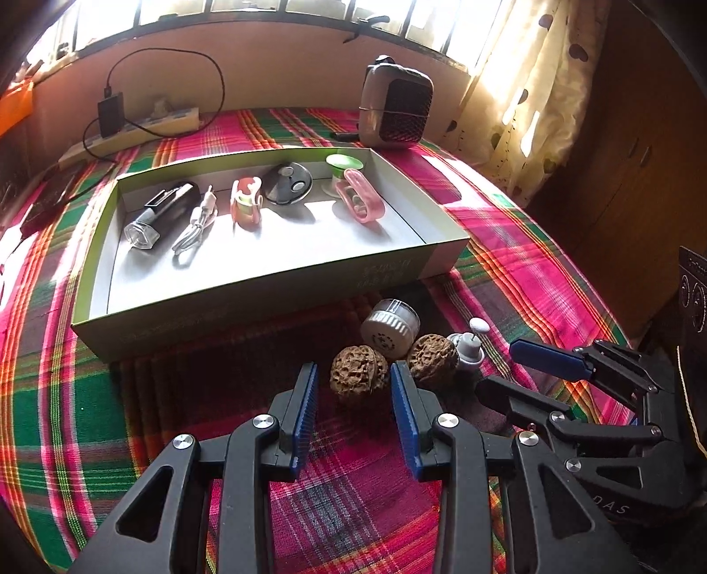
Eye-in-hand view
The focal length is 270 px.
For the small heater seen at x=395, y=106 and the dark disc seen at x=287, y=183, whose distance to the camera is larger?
The small heater
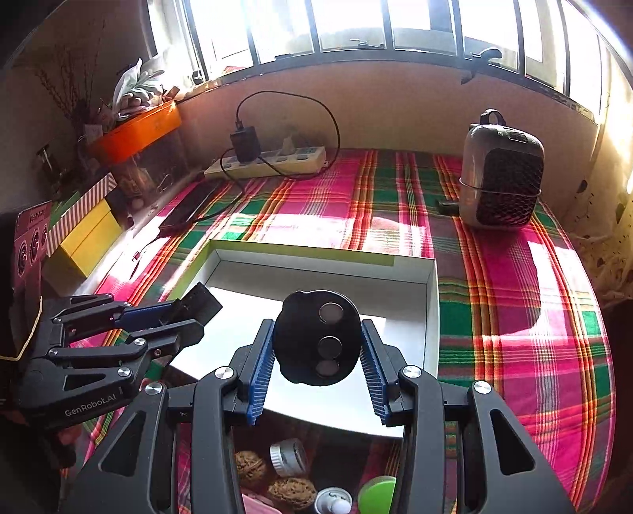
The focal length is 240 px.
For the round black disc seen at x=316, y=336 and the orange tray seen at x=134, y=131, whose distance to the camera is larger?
The orange tray
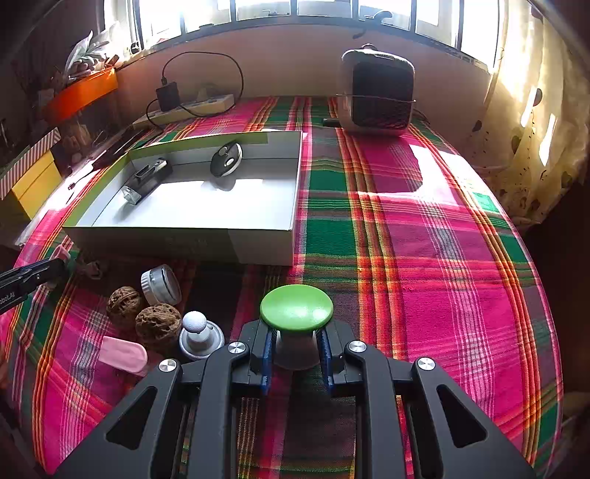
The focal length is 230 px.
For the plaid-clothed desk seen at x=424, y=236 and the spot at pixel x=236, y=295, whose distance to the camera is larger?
The plaid-clothed desk seen at x=424, y=236
